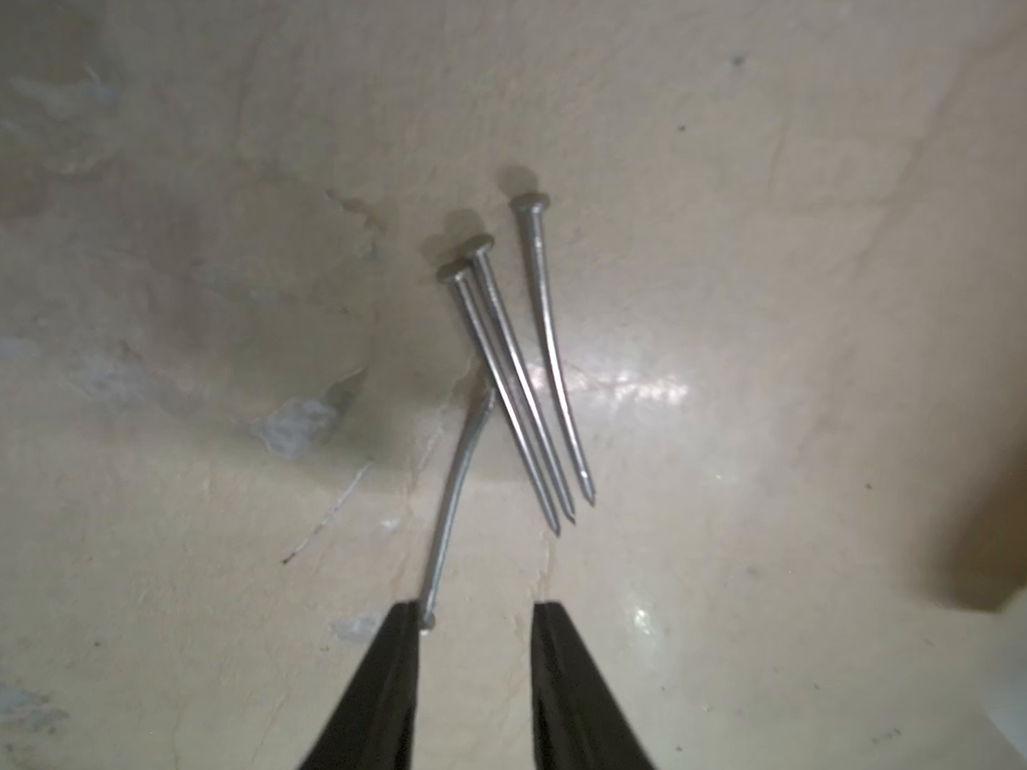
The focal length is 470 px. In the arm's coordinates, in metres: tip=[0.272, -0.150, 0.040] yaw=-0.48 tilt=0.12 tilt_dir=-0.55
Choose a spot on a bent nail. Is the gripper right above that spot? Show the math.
Bent nail: pixel (453, 483)
Where the gripper would land: (475, 522)
Gap right in the picture ~ -0.006 m
Gap up in the picture ~ 0.013 m
Picture right, in the arm's axes = (cos(yaw), sin(yaw)) = (cos(-0.48), sin(-0.48)) = (0.887, -0.462)
Picture up, in the arm's axes = (-sin(yaw), cos(yaw)) = (0.462, 0.887)
Move = gap right * picture right + gap up * picture up = -0.006 * (0.887, -0.462) + 0.013 * (0.462, 0.887) = (0.001, 0.014) m
New position = tip + move = (0.272, -0.150) + (0.001, 0.014) = (0.273, -0.136) m
Distance to move = sqrt(0.001**2 + 0.014**2) = 0.014 m
Lined up (within 0.02 m)? 0.014 < 0.02, so yes
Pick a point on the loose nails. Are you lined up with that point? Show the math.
Loose nails: pixel (505, 400)
Where the gripper would land: (475, 522)
Gap right in the picture ~ 0.007 m
Gap up in the picture ~ 0.035 m
Picture right, in the arm's axes = (cos(yaw), sin(yaw)) = (cos(-0.48), sin(-0.48)) = (0.887, -0.462)
Picture up, in the arm's axes = (-sin(yaw), cos(yaw)) = (0.462, 0.887)
Move = gap right * picture right + gap up * picture up = 0.007 * (0.887, -0.462) + 0.035 * (0.462, 0.887) = (0.022, 0.028) m
New position = tip + move = (0.272, -0.150) + (0.022, 0.028) = (0.294, -0.122) m
Distance to move = sqrt(0.022**2 + 0.028**2) = 0.036 m
Lined up (within 0.02 m)? 0.036 >= 0.02, so no
